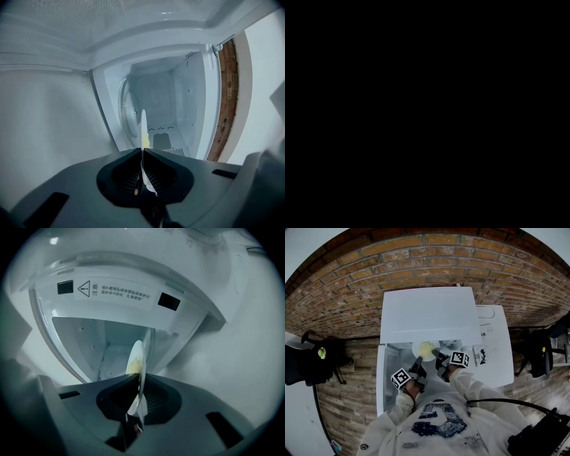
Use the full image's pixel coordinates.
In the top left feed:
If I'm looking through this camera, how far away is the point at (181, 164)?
2.3 inches
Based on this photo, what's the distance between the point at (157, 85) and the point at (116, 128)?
10.9 inches
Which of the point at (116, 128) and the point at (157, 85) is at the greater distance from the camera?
the point at (157, 85)
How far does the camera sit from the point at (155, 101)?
14.7 inches
